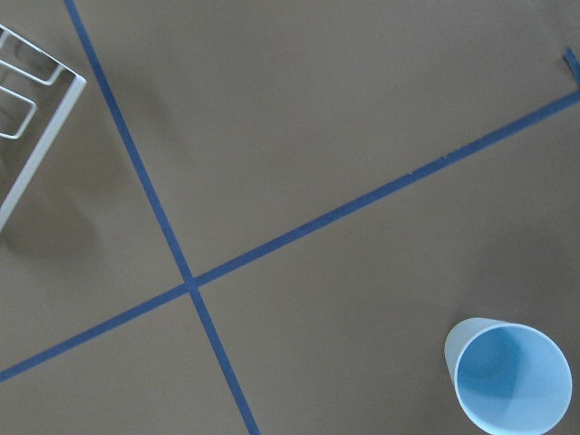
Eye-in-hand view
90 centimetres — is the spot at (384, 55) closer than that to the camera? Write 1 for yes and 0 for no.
1

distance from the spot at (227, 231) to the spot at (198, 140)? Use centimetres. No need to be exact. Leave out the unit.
9

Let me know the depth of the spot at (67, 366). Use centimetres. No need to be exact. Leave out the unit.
43

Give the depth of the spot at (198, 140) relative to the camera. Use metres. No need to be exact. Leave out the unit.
0.42

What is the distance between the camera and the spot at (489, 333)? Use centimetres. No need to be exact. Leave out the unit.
36

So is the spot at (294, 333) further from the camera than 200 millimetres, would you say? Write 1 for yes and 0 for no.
1

